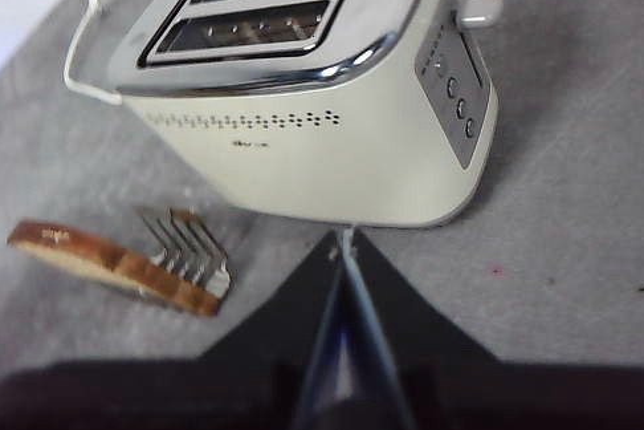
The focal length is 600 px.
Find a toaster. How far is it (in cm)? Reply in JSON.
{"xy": [309, 68], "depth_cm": 33.9}
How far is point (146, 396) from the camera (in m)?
0.054
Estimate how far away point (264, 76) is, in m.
0.356
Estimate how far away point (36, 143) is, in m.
0.806
